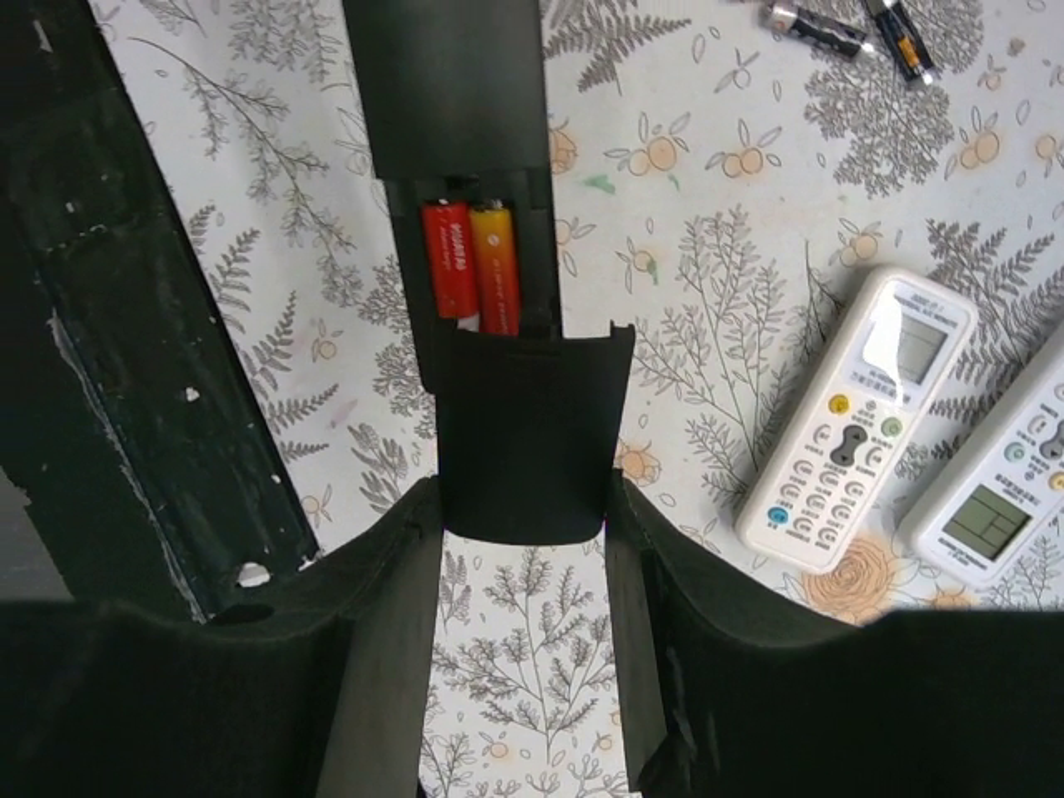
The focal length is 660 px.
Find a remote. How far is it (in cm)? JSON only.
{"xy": [903, 333], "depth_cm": 25.9}
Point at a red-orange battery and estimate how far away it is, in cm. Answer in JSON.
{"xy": [449, 236], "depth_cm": 14.2}
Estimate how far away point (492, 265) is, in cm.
14.5
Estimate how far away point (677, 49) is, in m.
0.253
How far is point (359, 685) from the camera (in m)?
0.069
